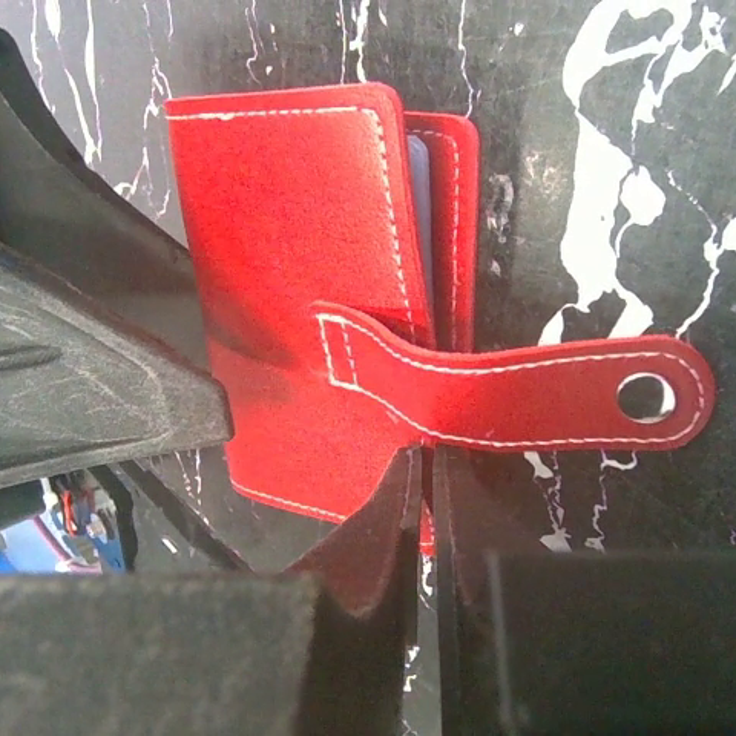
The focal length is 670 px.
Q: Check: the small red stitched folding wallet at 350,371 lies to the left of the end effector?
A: yes
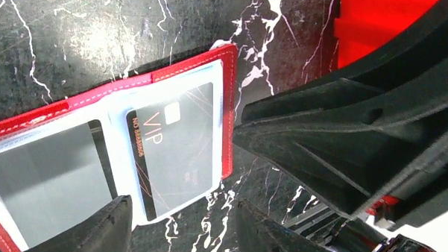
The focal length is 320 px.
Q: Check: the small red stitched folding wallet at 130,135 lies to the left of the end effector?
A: yes
